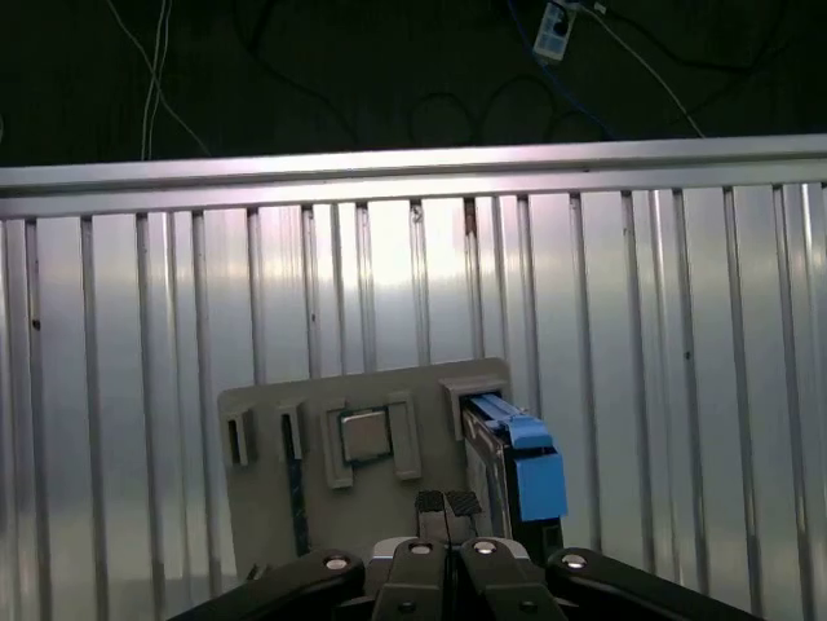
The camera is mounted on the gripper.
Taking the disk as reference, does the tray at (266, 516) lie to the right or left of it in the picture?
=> Left.
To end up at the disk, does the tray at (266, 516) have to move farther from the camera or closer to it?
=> Closer.
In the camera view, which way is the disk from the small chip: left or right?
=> Right.
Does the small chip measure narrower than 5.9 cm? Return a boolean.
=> True
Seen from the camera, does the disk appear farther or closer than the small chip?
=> Closer.
